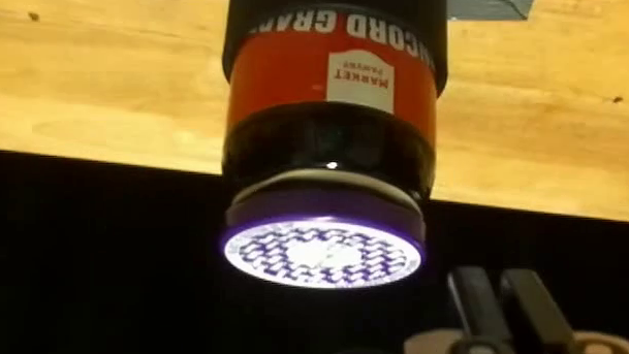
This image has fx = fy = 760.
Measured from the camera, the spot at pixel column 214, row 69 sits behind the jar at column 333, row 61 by 17.1cm.
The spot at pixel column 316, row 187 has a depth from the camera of 21.6cm.
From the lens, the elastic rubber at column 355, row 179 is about 21.9cm away.
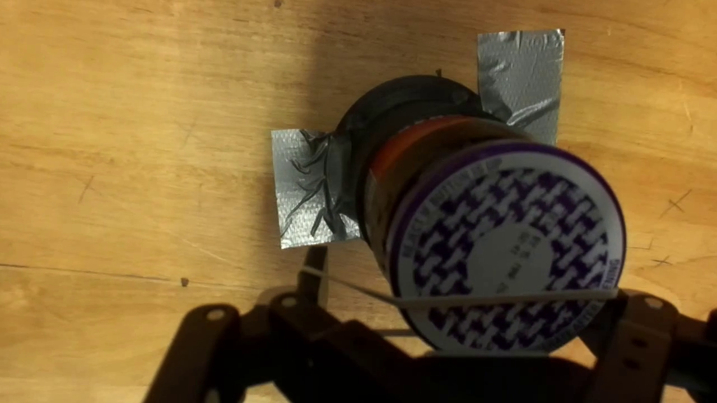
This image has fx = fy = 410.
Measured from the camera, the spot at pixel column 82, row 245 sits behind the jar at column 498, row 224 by 13.1cm.
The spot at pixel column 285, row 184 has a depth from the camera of 24.0cm.
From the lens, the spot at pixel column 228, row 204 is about 24.2cm away.
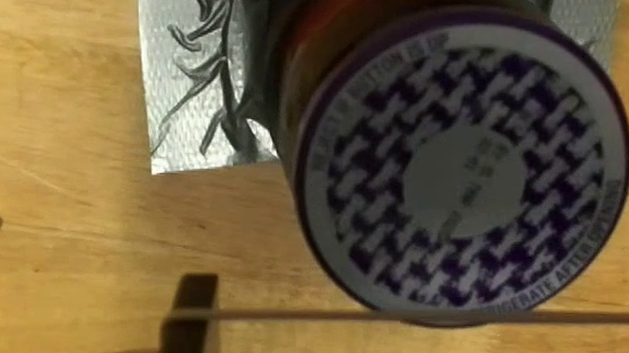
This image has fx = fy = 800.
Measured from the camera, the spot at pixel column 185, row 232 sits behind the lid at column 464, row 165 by 14.8cm.
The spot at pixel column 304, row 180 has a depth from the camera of 15.8cm.
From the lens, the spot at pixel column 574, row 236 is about 16.3cm away.
